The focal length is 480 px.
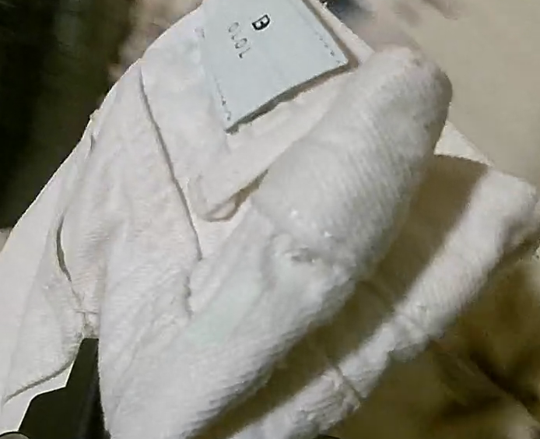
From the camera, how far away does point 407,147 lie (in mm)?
81

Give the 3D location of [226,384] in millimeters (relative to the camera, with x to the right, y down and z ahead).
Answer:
(-7, 29, 80)

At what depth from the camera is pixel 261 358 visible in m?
0.079

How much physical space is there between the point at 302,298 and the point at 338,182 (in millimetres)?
20

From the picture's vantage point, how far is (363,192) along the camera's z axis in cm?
7.8

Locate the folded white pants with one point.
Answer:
[250,233]

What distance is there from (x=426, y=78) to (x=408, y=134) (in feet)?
0.038

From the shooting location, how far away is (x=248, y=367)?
0.079 metres

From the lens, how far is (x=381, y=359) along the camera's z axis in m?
0.090

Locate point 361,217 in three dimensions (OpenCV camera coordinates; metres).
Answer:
(0.015, 0.000, 0.078)

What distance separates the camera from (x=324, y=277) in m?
0.078

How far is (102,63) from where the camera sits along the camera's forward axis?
1.651 feet

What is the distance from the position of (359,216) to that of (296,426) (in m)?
0.040

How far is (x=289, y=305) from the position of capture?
79mm
